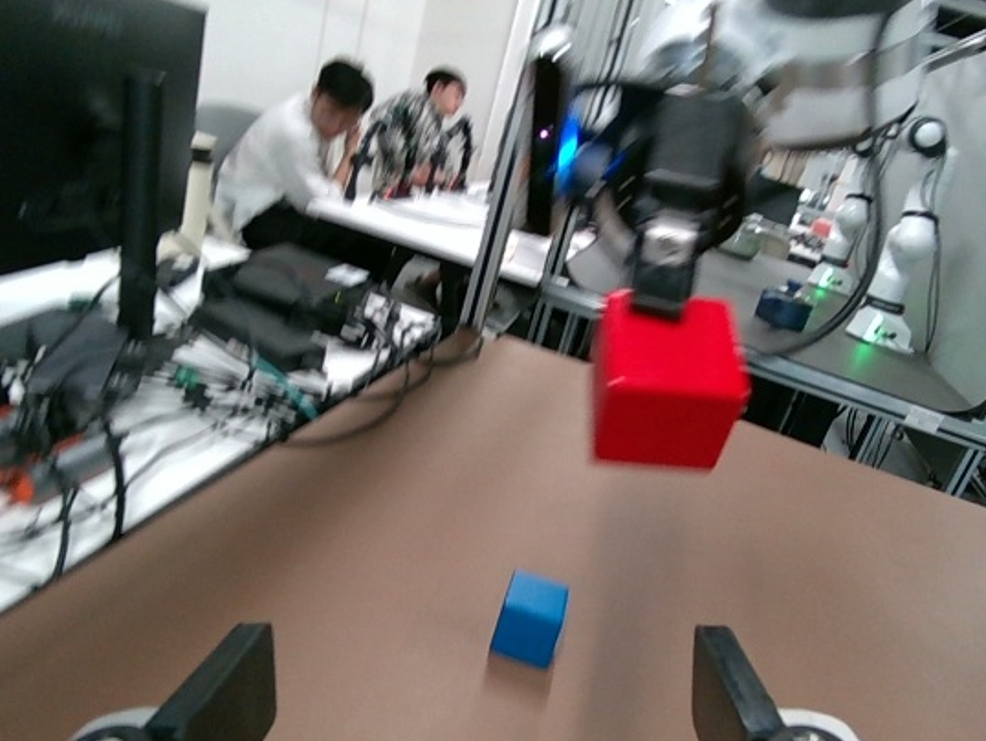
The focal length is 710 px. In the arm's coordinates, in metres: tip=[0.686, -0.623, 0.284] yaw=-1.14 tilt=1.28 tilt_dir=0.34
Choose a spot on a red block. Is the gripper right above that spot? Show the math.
Red block: pixel (668, 382)
Where the gripper would land: below the picture
Gap right in the picture ≈ 0.081 m
Gap up in the picture ≈ 0.193 m
Picture right, in the arm's axes = (cos(yaw), sin(yaw)) = (cos(-1.14), sin(-1.14)) = (0.418, -0.909)
Picture up, in the arm's axes = (-sin(yaw), cos(yaw)) = (0.909, 0.418)
Move = gap right × picture right + gap up × picture up = 0.081 × (0.418, -0.909) + 0.193 × (0.909, 0.418) = (0.209, 0.007) m
New position = tip + move = (0.686, -0.623) + (0.209, 0.007) = (0.895, -0.616) m
Distance to move = √(0.209² + 0.007²) = 0.209 m
Lined up (within 0.02 m)? 0.209 ≥ 0.02, so no
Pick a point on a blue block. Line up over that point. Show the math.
Blue block: pixel (532, 619)
Where the gripper would land: below the picture
Gap right in the picture ≈ 0.086 m
Gap up in the picture ≈ 0.318 m
Picture right, in the arm's axes = (cos(yaw), sin(yaw)) = (cos(-1.14), sin(-1.14)) = (0.418, -0.909)
Picture up, in the arm's axes = (-sin(yaw), cos(yaw)) = (0.909, 0.418)
Move = gap right × picture right + gap up × picture up = 0.086 × (0.418, -0.909) + 0.318 × (0.909, 0.418) = (0.325, 0.055) m
New position = tip + move = (0.686, -0.623) + (0.325, 0.055) = (1.011, -0.568) m
Distance to move = √(0.325² + 0.055²) = 0.330 m
Lined up to begin with (within 0.02 m)? 0.330 ≥ 0.02, so no
